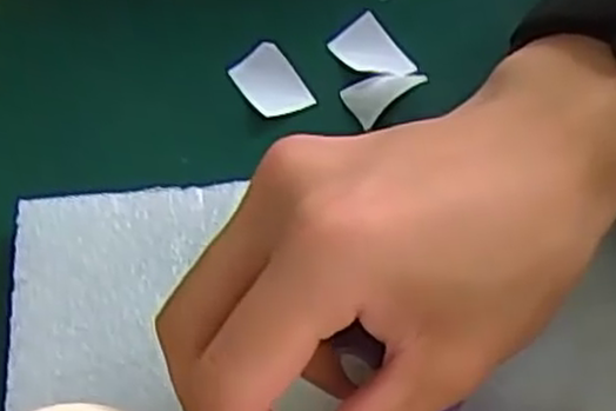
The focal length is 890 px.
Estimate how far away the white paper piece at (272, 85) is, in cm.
32.0
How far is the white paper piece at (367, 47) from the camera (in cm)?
32.3
